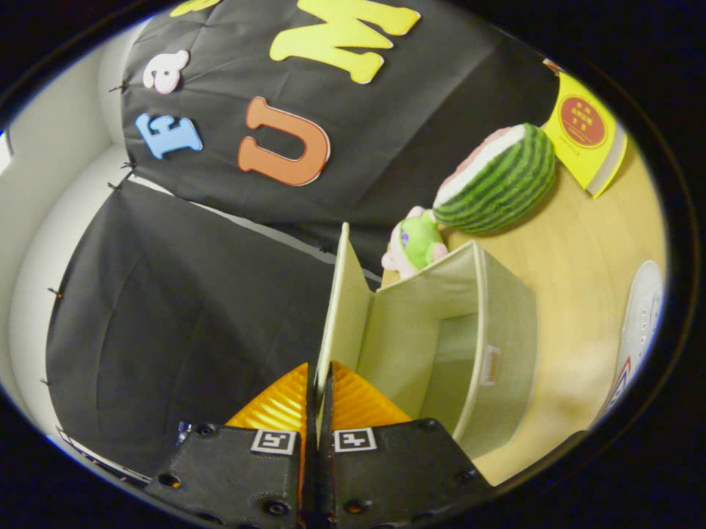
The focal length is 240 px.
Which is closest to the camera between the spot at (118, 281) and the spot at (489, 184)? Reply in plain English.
Pretty sure it's the spot at (489, 184).
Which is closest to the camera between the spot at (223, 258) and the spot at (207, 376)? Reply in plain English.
Pretty sure it's the spot at (207, 376).
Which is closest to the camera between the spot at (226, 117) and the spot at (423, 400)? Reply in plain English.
Pretty sure it's the spot at (423, 400).
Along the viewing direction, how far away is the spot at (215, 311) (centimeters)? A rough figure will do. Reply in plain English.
Looks like 75 centimetres.
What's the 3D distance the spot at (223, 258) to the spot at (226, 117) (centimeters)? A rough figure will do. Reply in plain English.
Around 63 centimetres, point to point.
